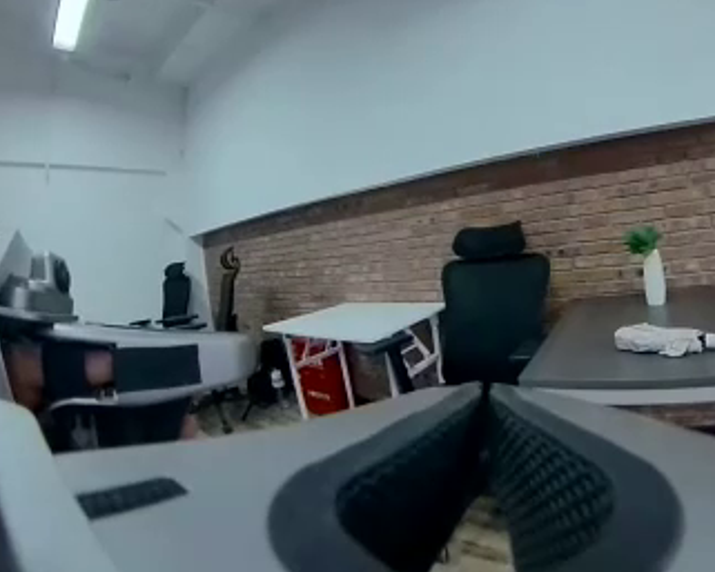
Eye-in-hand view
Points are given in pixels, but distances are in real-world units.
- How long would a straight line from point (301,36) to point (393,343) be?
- The distance is about 7.4 ft.
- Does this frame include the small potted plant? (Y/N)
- Y.
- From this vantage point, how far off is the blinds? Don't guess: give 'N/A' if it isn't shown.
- N/A
